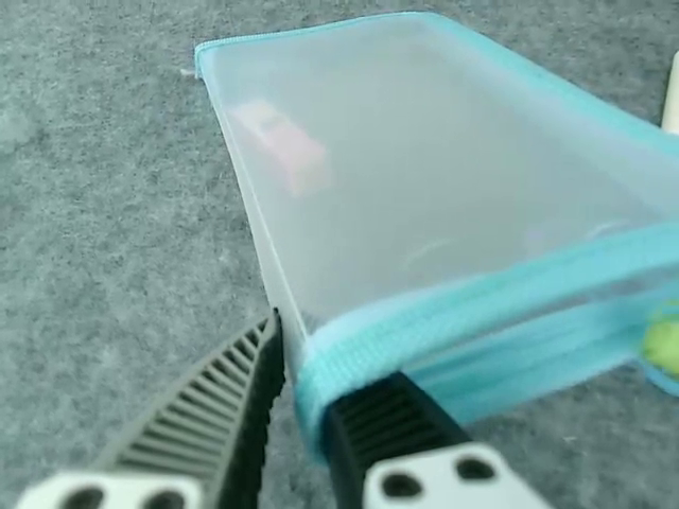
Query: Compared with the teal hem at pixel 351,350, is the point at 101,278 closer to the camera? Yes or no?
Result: No
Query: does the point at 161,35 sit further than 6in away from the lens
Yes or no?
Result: Yes
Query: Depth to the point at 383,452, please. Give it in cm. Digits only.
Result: 8.2
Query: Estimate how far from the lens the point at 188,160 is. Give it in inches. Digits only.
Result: 8.4
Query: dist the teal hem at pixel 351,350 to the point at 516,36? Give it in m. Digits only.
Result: 0.216
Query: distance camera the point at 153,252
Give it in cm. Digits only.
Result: 19.7
